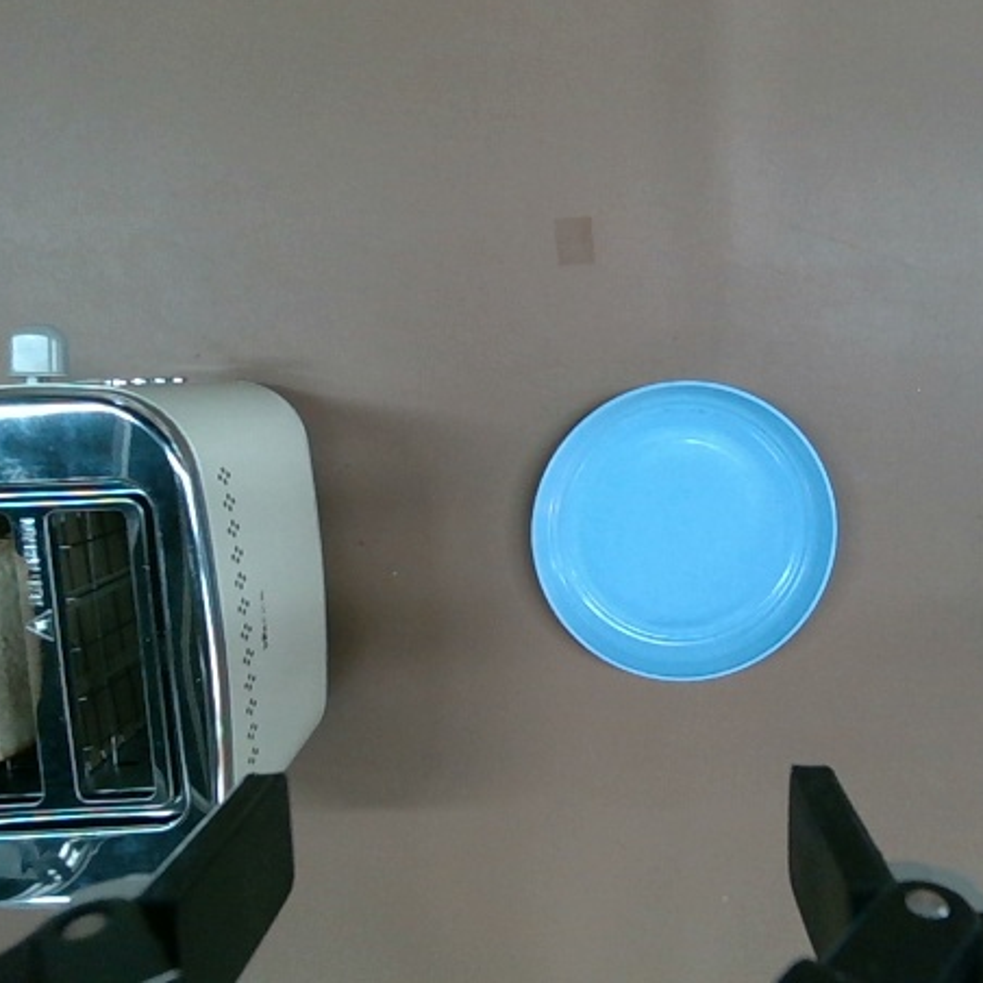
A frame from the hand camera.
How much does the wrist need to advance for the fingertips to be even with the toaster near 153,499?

About 21.3 cm.

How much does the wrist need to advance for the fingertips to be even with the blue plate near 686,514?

About 39.5 cm.

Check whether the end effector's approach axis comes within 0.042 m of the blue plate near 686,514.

No.

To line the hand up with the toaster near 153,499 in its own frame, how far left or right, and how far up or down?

Left: 18.9 cm, up: 3.1 cm.

